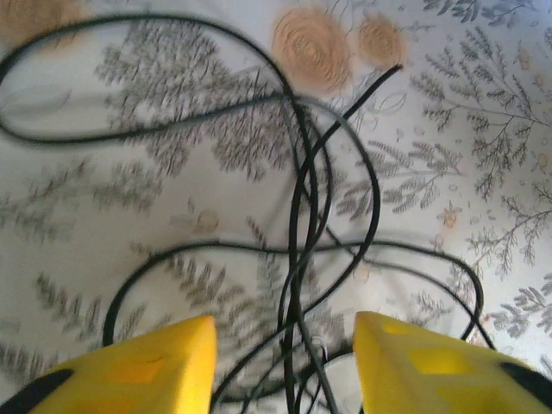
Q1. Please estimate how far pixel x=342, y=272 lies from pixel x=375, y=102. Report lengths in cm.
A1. Approximately 8.4 cm.

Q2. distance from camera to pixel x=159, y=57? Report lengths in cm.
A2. Its depth is about 12.5 cm.

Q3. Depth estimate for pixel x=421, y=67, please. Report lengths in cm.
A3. Close to 17.9 cm.

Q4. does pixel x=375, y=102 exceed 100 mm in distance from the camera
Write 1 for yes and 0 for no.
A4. 1

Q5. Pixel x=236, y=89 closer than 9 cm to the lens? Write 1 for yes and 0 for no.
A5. 0

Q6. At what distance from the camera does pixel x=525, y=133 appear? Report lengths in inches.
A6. The camera is 8.3 in from pixel x=525, y=133.

